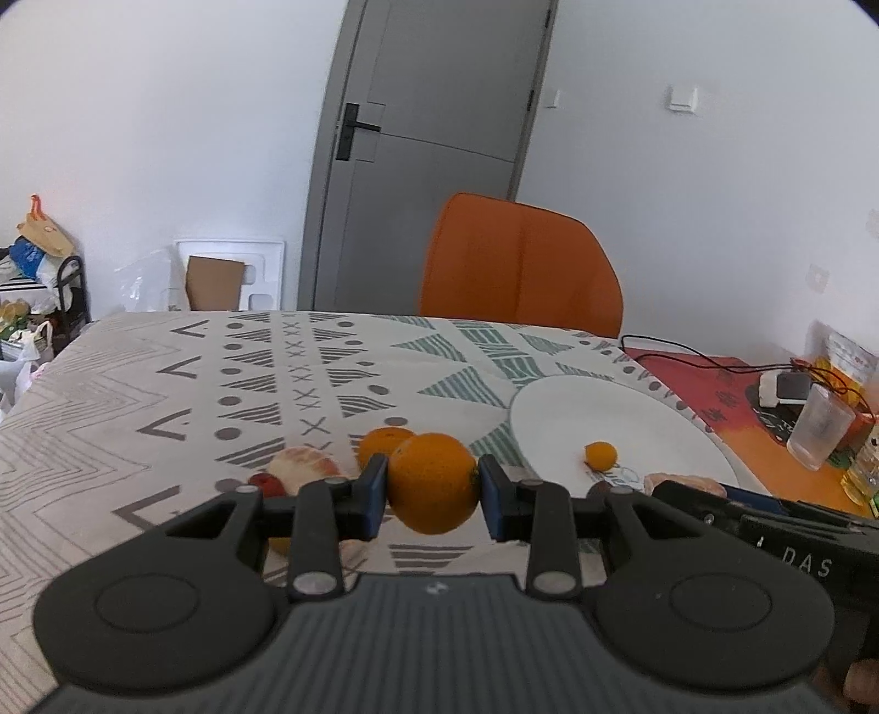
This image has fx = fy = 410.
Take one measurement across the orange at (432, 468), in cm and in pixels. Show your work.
True span ≈ 3.5 cm
Edge pixels: (432, 433), (432, 534)
Span in the image = 534 − 433 = 101 px
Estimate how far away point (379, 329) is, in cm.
45.7
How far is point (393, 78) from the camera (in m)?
1.291
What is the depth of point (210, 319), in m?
0.401
